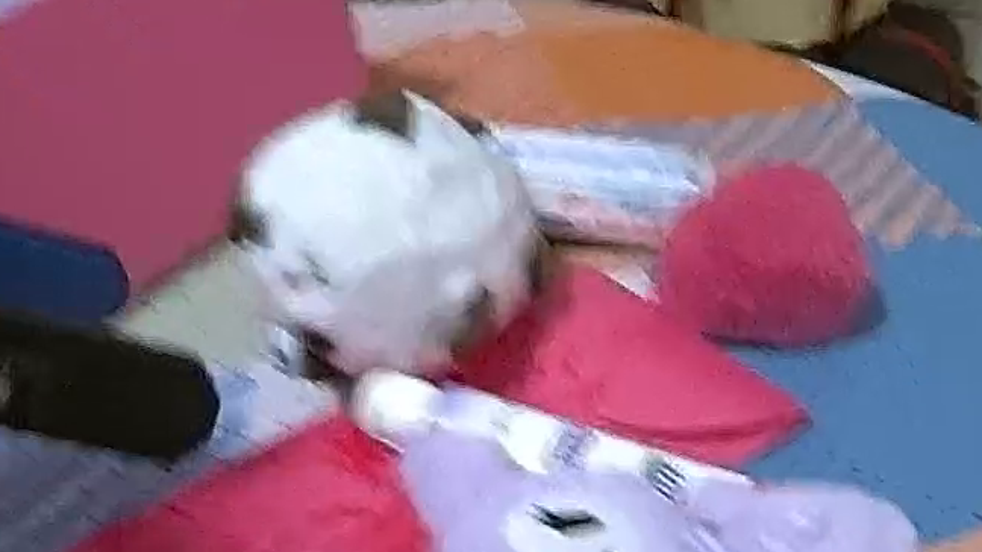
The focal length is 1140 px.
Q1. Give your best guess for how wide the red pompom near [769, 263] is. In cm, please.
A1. About 5.8cm across.

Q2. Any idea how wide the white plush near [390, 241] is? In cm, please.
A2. It measures about 7.4cm.

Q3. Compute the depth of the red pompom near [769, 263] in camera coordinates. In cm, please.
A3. About 30.2cm.

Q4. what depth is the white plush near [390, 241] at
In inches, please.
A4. The depth is 10.7in.

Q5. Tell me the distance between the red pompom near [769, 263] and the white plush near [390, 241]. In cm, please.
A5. The distance is about 10.2cm.

